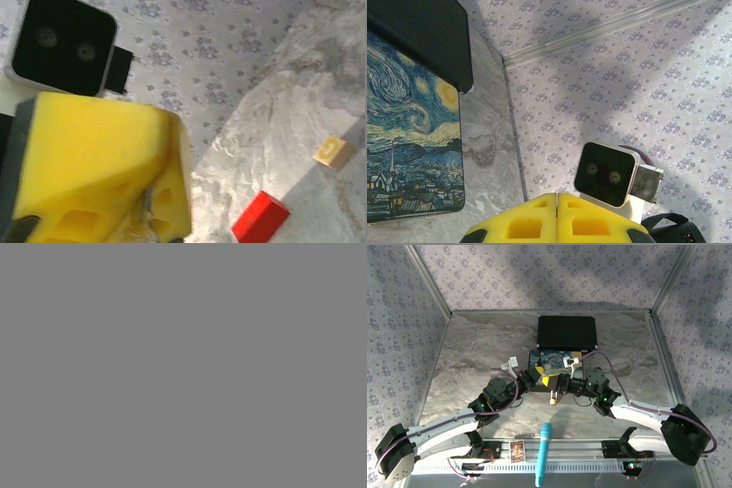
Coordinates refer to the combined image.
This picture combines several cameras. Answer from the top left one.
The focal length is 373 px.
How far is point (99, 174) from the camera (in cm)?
8.5
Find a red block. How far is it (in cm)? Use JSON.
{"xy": [262, 220], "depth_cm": 40.3}
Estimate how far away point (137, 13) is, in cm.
63.6
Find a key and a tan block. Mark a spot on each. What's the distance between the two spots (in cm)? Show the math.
Key: at (149, 223), depth ≈ 9.0 cm
Tan block: at (334, 153), depth ≈ 37.6 cm
Gap in the image plane ≈ 18.2 cm
Depth gap = 37.6 - 9.0 = 28.6 cm
Total distance = √(gap in the image plane² + depth gap²) = √(18.2² + 28.6²) = 33.9 cm
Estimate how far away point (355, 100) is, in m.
0.41
